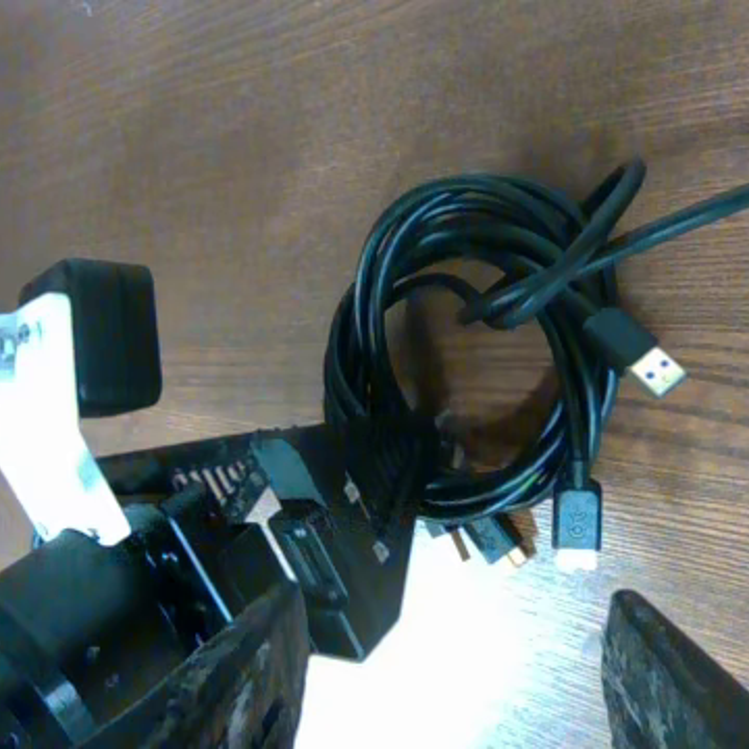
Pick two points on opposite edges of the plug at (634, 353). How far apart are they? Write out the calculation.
Physical size ≈ 3.2 cm
Edges: (595, 314), (671, 391)
Size in pixels = √((671 − 595)² + (391 − 314)²) = 108 px
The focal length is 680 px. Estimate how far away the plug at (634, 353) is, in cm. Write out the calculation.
Distance = focal length × physical size ÷ size in pixels = 680 × 3.2 ÷ 108 = 20.1 cm
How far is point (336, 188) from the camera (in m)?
0.306
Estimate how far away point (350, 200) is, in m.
0.301
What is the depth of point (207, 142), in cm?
36.7
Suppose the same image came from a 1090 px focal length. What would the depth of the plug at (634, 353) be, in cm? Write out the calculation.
Distance = focal length × physical size ÷ size in pixels = 1090 × 3.2 ÷ 108 = 32.3 cm
